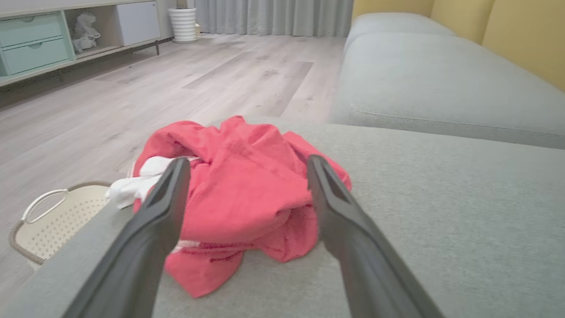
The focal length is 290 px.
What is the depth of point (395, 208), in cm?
29.3
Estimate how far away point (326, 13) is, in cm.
352.3
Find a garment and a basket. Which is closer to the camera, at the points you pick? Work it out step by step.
Garment: pixel (246, 199), depth ≈ 23.0 cm
Basket: pixel (60, 217), depth ≈ 70.8 cm
Depths: 23.0 < 70.8
Closer to the camera: garment
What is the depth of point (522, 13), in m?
1.031
